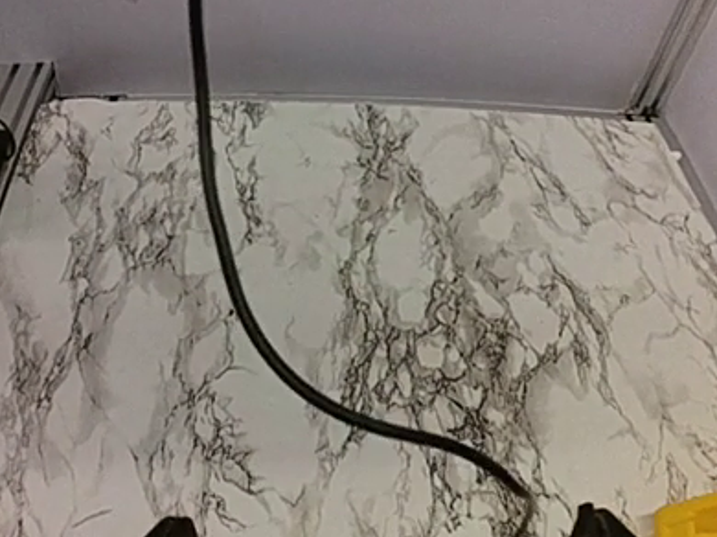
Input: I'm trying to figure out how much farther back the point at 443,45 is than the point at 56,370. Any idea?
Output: 246 mm.
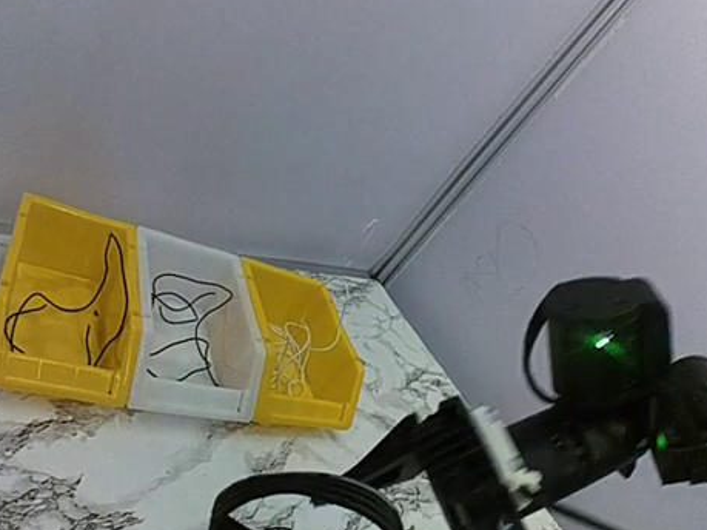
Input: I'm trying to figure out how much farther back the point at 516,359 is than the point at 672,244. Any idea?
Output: 146 mm.
